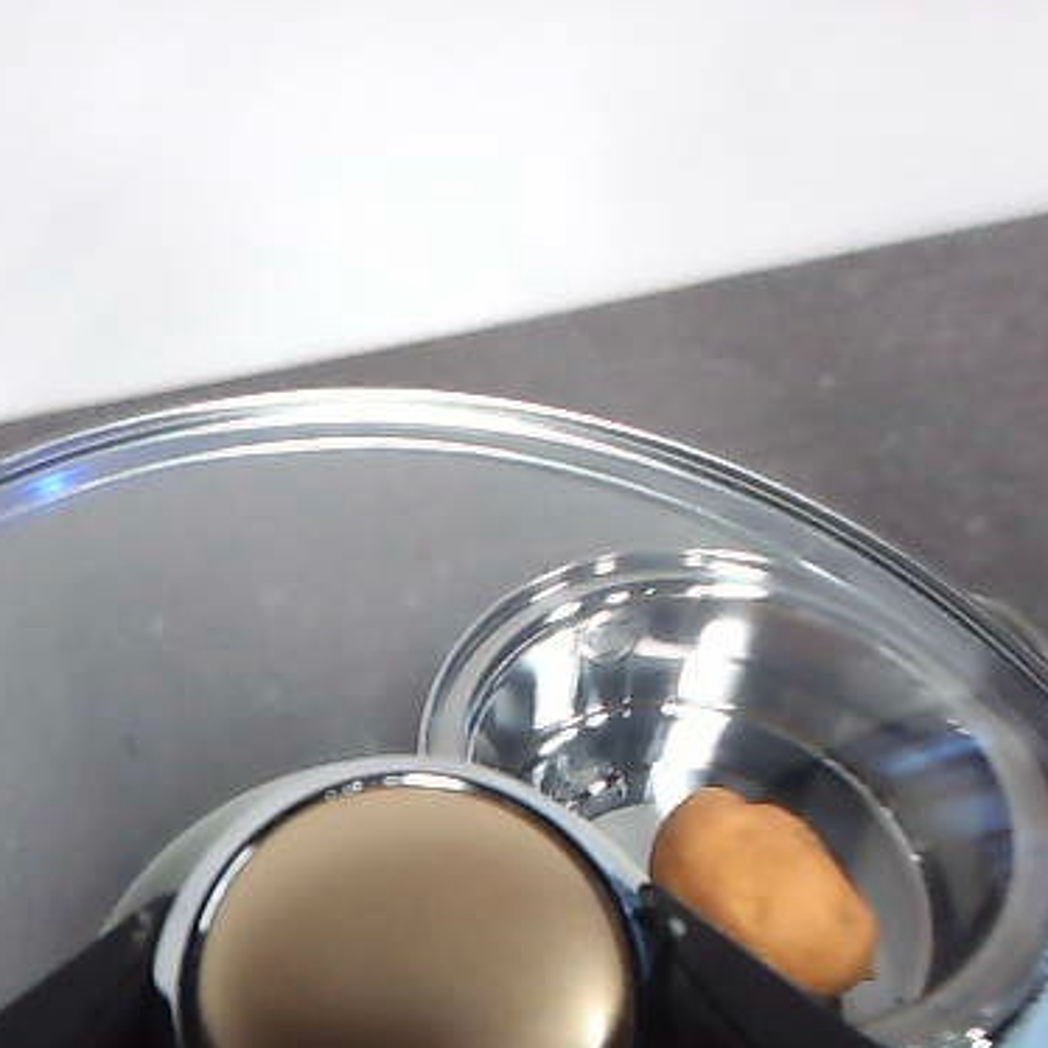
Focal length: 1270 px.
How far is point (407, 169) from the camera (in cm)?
79.2
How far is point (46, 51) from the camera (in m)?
0.672
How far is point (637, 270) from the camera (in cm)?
90.8
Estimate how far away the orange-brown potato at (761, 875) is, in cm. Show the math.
True span: about 8.9 cm
Opposite edges: (674, 812), (873, 957)
Span in the image = sqrt((873 - 674)^2 + (957 - 812)^2) = 246 px
Depth = focal length * true span / span in the image = 1270 * 8.9 / 246 = 45.9 cm
